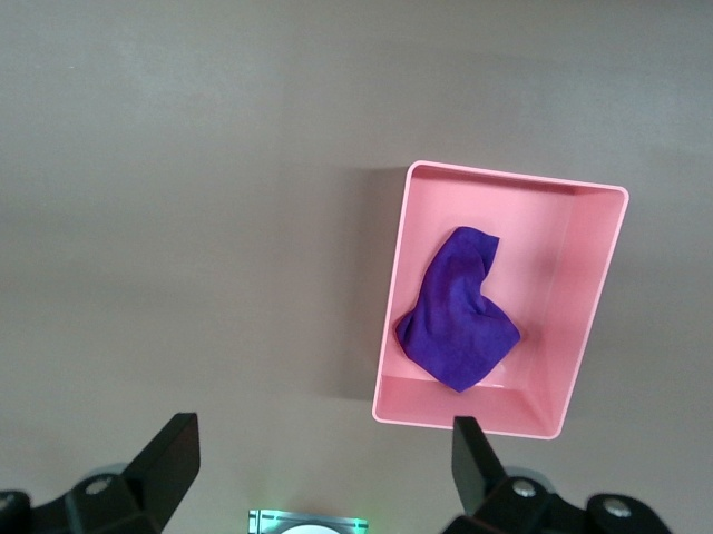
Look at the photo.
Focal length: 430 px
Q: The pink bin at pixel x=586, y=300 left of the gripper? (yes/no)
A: No.
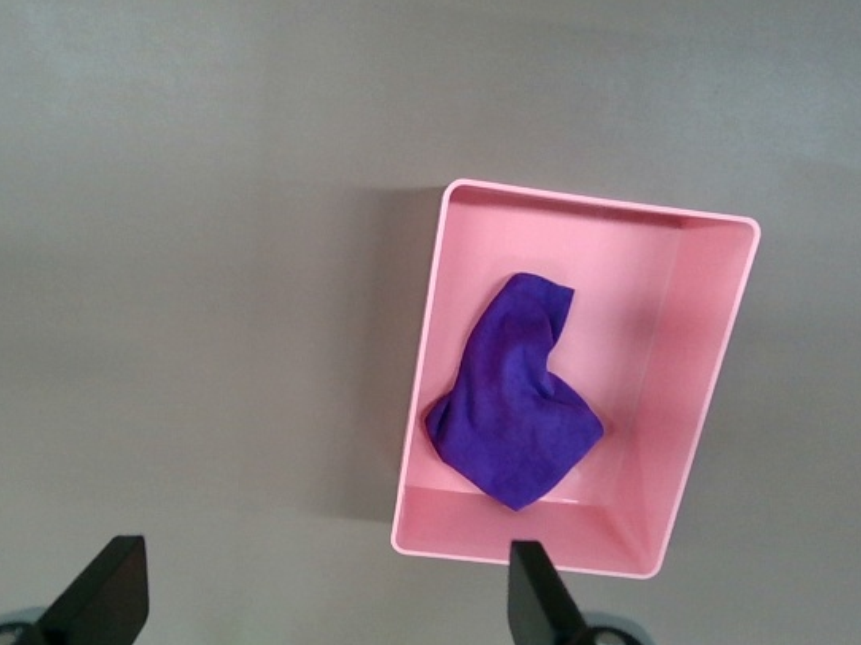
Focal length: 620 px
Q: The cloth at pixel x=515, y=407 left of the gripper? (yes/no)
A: No.
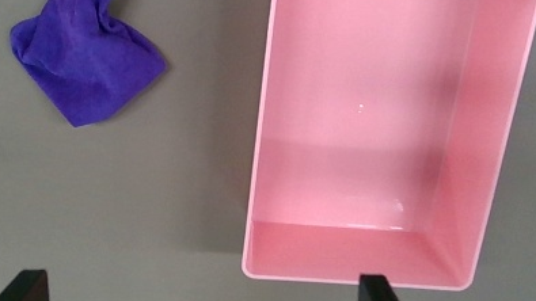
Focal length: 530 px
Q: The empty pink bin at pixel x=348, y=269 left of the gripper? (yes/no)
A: No.
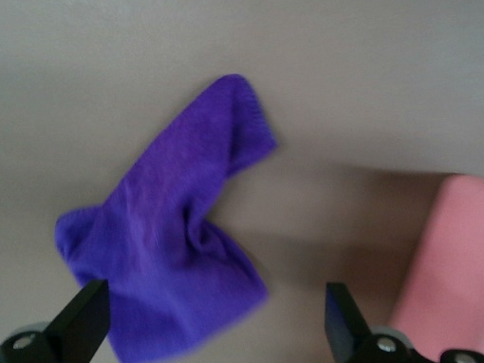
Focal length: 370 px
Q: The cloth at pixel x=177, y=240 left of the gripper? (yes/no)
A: Yes.
